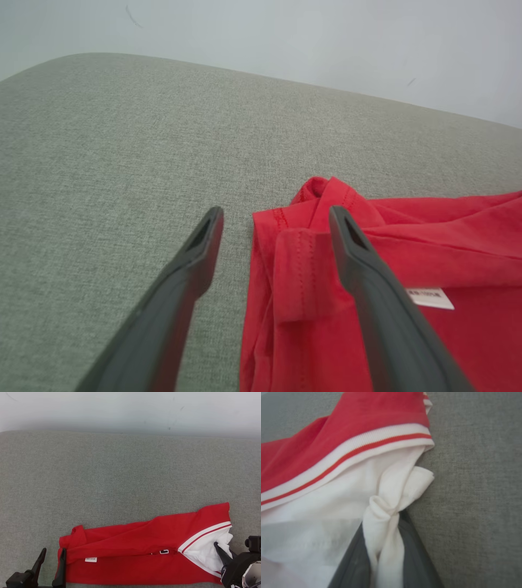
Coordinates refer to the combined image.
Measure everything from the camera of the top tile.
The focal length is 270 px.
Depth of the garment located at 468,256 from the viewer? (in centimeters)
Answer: Approx. 12.9 centimeters.
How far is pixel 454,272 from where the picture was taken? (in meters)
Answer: Approx. 0.126 meters.
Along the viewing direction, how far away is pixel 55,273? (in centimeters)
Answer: Approx. 12.9 centimeters.
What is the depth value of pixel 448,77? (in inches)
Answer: Approx. 20.2 inches.
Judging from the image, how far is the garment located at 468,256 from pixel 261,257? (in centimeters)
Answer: Approx. 10.6 centimeters.
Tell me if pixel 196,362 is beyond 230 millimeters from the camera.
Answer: No.
